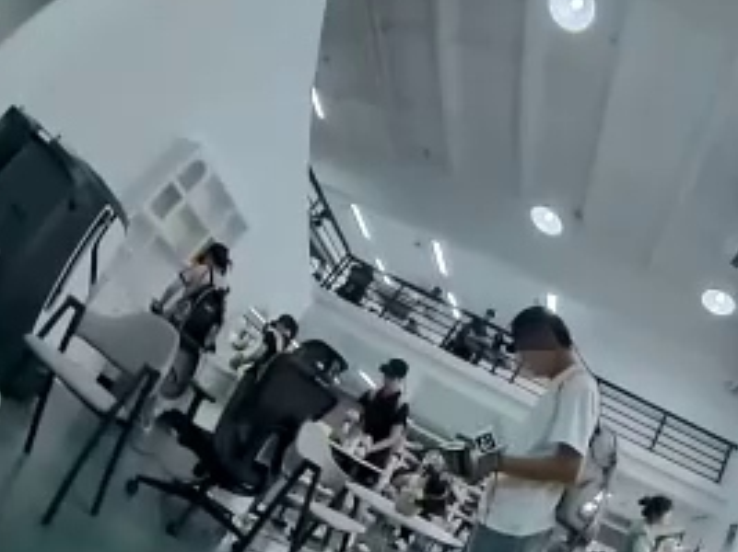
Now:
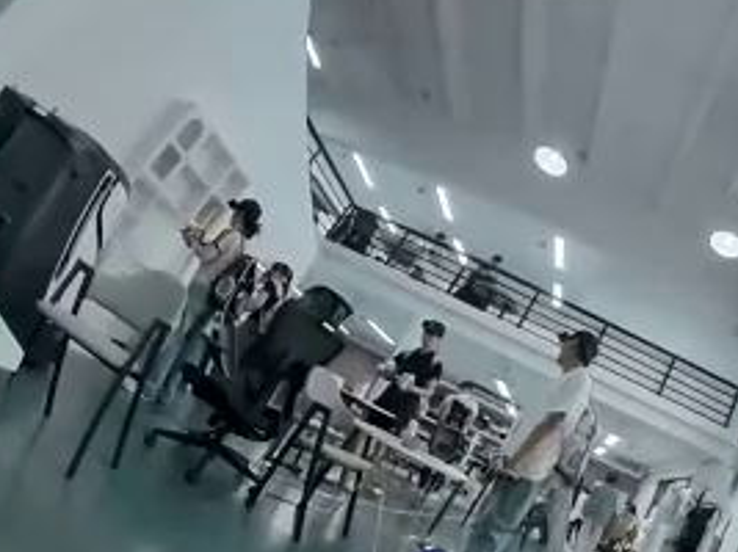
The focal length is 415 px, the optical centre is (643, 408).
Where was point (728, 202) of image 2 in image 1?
[719, 262]
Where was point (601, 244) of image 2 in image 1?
[594, 301]
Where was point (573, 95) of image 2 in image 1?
[570, 155]
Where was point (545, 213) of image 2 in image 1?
[540, 270]
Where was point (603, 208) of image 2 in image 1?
[598, 266]
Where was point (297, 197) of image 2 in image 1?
[295, 246]
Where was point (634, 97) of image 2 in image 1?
[628, 159]
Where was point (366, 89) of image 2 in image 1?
[367, 143]
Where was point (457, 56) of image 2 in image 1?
[458, 114]
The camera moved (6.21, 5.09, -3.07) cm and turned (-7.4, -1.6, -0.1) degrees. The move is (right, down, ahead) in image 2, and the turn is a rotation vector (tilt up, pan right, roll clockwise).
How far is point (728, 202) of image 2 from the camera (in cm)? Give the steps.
Match in image 1: (719, 262)
Lens distortion: too large to triangulate
Depth ≈ 551.9 cm
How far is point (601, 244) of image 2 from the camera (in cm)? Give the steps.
Match in image 1: (594, 301)
Lens distortion: too large to triangulate
Depth ≈ 674.0 cm
